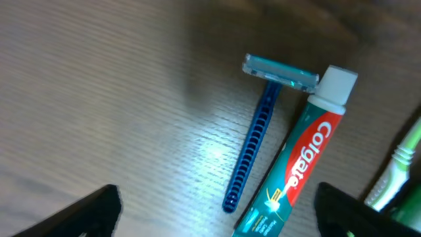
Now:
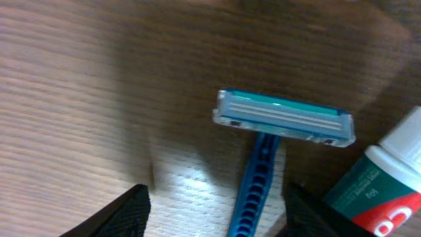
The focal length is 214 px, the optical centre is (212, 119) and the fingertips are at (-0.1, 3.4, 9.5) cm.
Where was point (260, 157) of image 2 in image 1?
[265, 102]
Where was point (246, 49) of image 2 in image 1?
[264, 38]
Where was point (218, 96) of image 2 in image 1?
[245, 57]
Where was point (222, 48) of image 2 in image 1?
[251, 36]
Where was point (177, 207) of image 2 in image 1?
[216, 128]
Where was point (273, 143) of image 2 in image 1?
[274, 93]
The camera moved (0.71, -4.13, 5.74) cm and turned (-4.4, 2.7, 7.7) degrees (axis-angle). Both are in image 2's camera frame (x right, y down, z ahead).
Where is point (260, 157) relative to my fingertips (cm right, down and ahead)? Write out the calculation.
Same point in image 1: (265, 102)
Lens distortion: small
Corrected for the turn = (265, 102) rotated by (4.4, -2.7, -7.7) degrees = (251, 79)
Parallax in y = 79 - 157 = -78 px
Pixels from centre = 79 - 119 = -40 px
Depth = (focal length · move down - pixels from centre · move ahead) / parallax = (214 · (-4.13) - (-40) · 5.74) / (-78) = (-883.82 - (-229.6)) / (-78) = -654.22 / (-78) = 8.4 cm
Right of the camera = (x - centre x) · depth / focal length = (260 - 212) · 8.4 / 214 = 1.9 cm
Down from the camera = (y - centre y) · depth / focal length = (157 - 119) · 8.4 / 214 = 1.5 cm
Offset = (right, down, depth) - fingertips = (1.9, 1.5, 8.4) - (-0.1, 3.4, 9.5) = (2.0, -1.9, -1.1) cm
Between the fingers? no
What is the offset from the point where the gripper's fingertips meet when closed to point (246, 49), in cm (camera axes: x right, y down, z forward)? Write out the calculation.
Same point in image 1: (264, 38)
Lens distortion: small
Corrected for the turn = (264, 38) rotated by (4.4, -2.7, -7.7) degrees = (242, 14)
Parallax in y = 14 - 49 = -35 px
Pixels from centre = 14 - 119 = -105 px
Depth = (focal length · move down - pixels from centre · move ahead) / parallax = (214 · (-4.13) - (-105) · 5.74) / (-35) = (-883.82 - (-602.7)) / (-35) = -281.12 / (-35) = 8.0 cm
Right of the camera = (x - centre x) · depth / focal length = (246 - 212) · 8.0 / 214 = 1.3 cm
Down from the camera = (y - centre y) · depth / focal length = (49 - 119) · 8.0 / 214 = -2.6 cm
Offset = (right, down, depth) - fingertips = (1.3, -2.6, 8.0) - (-0.1, 3.4, 9.5) = (1.4, -6.0, -1.5) cm
Between the fingers? no
